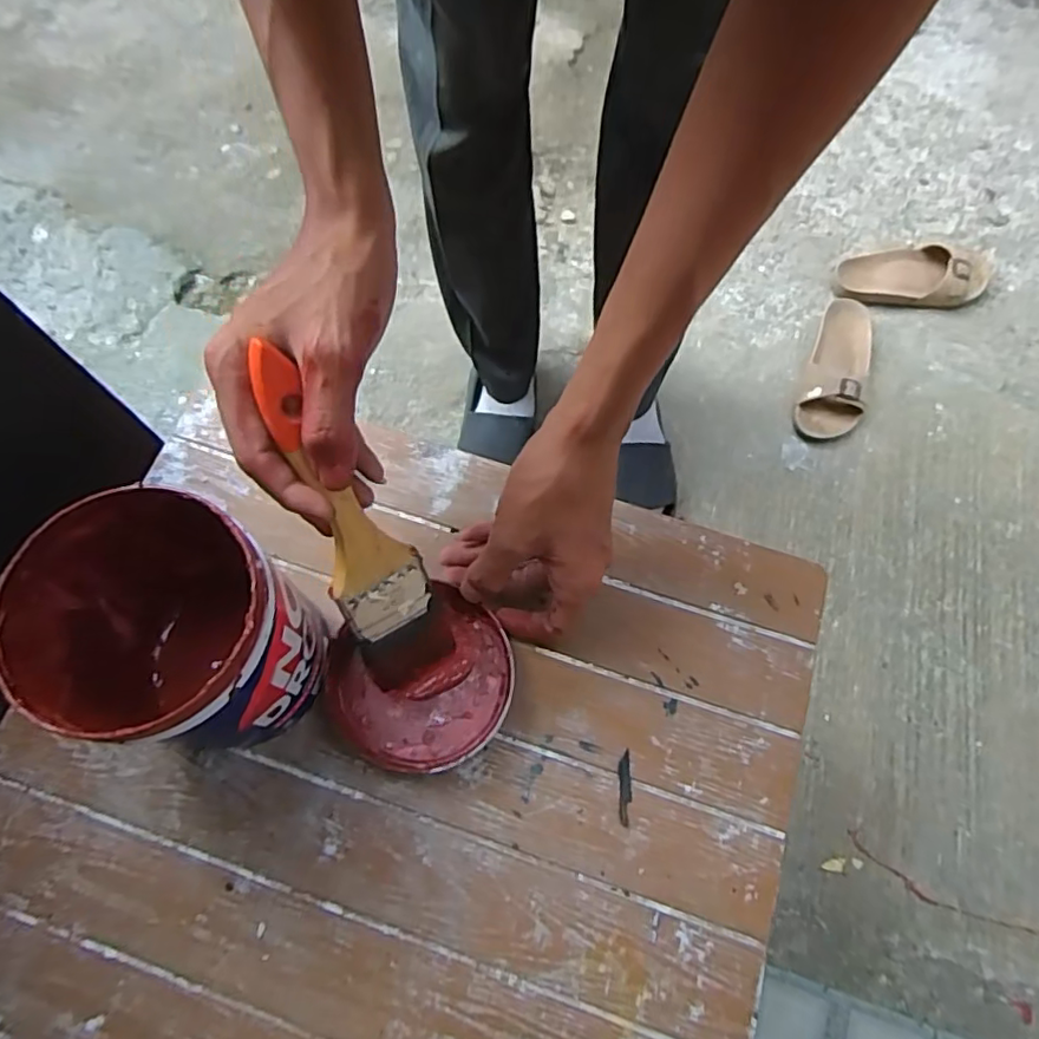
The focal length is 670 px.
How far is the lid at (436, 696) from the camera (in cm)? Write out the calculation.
Edge pixels: (435, 581), (435, 774)
Real span across the line of sight ≈ 11.4 cm
Apparent span = 774 - 581 = 193 px
Distance = focal length * real span / apparent span = 670 * 11.4 / 193 = 39.6 cm
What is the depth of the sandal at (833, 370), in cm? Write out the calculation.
Edge pixels: (859, 302), (819, 441)
Real span across the line of sight ≈ 21.7 cm
Apparent span = sqrt((859 - 819)^2 + (441 - 302)^2) = 145 px
Distance = focal length * real span / apparent span = 670 * 21.7 / 145 = 100.3 cm
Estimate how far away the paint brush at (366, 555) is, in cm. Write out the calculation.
Edge pixels: (256, 337), (423, 670)
Real span across the line of sight ≈ 18.5 cm
Apparent span = sqrt((423 - 256)^2 + (670 - 337)^2) = 373 px
Distance = focal length * real span / apparent span = 670 * 18.5 / 373 = 33.2 cm
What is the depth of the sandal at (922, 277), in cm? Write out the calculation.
Edge pixels: (834, 276), (991, 276)
Real span across the line of sight ≈ 24.9 cm
Apparent span = 991 - 834 = 157 px
Distance = focal length * real span / apparent span = 670 * 24.9 / 157 = 106.3 cm
